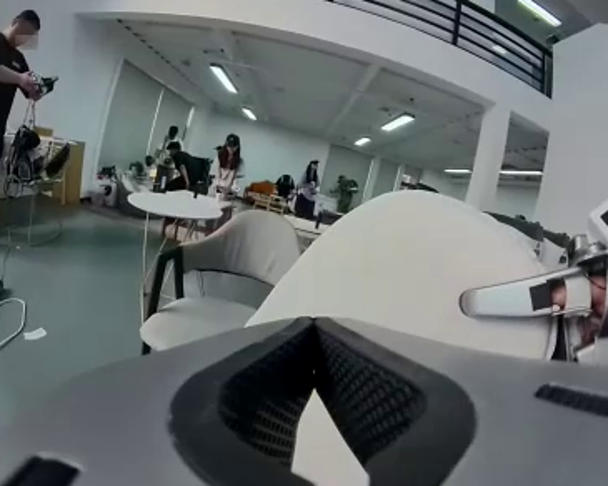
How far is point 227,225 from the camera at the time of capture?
955 mm

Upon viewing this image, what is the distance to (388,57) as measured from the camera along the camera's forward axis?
1960 mm

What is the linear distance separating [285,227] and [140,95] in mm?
4808

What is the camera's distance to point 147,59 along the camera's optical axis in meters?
3.330

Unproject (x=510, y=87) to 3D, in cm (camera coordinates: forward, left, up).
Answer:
(202.7, -240.1, 169.1)

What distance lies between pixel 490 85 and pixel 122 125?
18.271 feet

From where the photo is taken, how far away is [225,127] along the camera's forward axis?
4892mm

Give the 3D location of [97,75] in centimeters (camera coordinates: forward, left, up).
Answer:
(255.0, 307.2, 229.5)

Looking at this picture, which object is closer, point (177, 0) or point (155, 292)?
point (155, 292)

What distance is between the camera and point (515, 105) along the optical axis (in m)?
2.092

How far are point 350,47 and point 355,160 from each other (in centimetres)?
341.8

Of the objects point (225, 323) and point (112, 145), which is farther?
point (112, 145)

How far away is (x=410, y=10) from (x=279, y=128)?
3499 mm

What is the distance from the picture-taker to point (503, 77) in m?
1.993

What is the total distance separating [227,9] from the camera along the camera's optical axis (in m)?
1.811

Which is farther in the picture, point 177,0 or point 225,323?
point 177,0

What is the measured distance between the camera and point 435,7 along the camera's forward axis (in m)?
1.916

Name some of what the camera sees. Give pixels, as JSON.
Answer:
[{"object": "cushion", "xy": [393, 262]}]
